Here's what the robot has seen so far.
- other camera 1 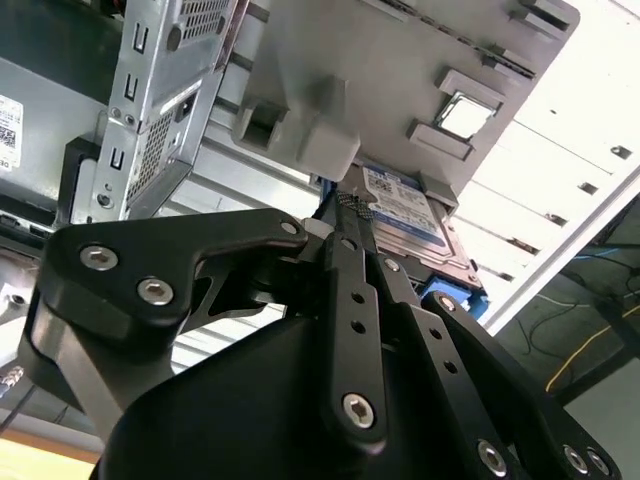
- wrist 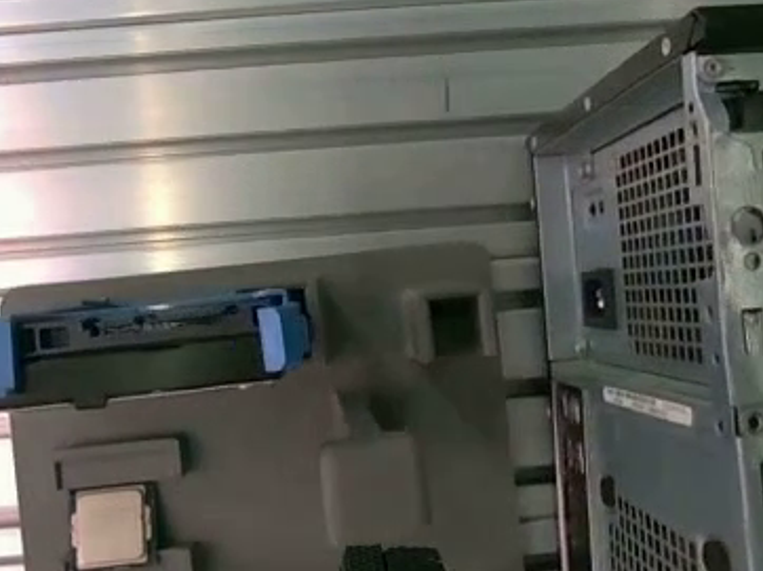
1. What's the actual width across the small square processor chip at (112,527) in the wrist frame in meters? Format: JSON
{"result_m": 0.034}
